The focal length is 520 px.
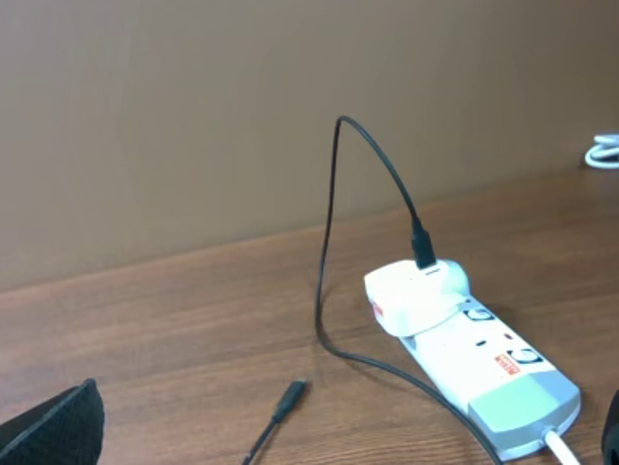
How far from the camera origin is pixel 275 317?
1.564ft

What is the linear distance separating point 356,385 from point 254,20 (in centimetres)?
38.4

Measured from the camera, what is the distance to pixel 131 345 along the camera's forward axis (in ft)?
1.63

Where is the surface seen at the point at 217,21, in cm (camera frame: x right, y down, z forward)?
(-9.4, -22.0, 54.7)

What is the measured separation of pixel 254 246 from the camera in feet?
2.05

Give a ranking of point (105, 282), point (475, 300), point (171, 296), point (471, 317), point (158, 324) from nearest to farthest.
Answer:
1. point (471, 317)
2. point (475, 300)
3. point (158, 324)
4. point (171, 296)
5. point (105, 282)

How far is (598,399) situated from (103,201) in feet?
1.81

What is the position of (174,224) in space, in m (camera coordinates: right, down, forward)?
(-0.162, -0.010, 0.650)

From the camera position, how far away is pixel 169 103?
586 mm

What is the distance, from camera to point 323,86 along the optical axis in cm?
57.6

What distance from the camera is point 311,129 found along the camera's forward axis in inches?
23.51

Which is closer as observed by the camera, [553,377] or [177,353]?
[553,377]

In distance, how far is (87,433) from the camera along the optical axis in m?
0.09

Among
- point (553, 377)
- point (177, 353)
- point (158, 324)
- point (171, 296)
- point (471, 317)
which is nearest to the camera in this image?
point (553, 377)

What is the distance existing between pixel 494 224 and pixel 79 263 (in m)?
0.50

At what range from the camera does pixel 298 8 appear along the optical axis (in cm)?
54.0

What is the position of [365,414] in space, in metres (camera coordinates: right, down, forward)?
(0.038, 0.120, 0.344)

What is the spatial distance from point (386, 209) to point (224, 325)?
251mm

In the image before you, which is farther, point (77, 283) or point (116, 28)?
point (77, 283)

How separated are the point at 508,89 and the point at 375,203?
204mm

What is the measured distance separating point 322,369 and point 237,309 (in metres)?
0.14

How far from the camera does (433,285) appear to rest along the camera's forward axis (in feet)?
1.18

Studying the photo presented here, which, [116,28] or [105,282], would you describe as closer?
[116,28]
